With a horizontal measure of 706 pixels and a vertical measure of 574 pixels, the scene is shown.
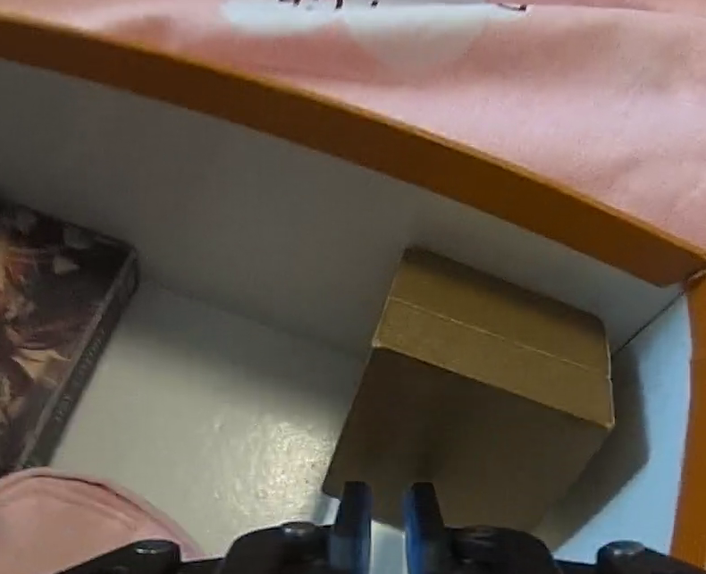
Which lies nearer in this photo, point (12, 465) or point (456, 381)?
point (456, 381)

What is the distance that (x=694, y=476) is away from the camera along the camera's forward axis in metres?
0.122

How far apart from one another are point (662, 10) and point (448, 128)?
16.0 centimetres

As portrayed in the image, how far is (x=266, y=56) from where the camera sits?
0.926 ft

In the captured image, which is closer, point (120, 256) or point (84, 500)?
point (84, 500)

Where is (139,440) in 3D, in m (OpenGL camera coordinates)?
(-0.071, -0.049, -0.210)

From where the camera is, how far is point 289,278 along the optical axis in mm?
209

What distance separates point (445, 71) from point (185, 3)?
128 mm

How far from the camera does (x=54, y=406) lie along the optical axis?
0.192m

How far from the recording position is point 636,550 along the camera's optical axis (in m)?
0.082

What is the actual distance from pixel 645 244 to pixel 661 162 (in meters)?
0.134

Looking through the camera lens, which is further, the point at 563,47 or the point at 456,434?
the point at 563,47

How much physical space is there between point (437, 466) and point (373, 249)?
2.39 inches

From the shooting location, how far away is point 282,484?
209mm

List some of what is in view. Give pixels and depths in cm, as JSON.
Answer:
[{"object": "gold box", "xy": [492, 380], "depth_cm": 15.0}]

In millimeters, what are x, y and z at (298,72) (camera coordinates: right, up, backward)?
(-25, 94, -284)

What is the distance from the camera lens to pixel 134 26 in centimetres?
28.4

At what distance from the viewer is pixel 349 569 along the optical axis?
0.292ft
